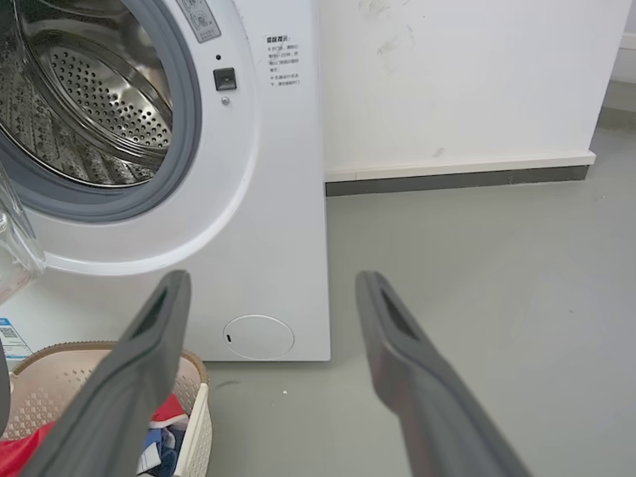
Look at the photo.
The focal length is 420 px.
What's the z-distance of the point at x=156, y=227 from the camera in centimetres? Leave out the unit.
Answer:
54.8
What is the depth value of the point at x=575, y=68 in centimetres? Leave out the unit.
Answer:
101.3
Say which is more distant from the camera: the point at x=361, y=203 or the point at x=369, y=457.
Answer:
point at x=361, y=203
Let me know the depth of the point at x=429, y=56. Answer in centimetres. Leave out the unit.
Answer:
98.6
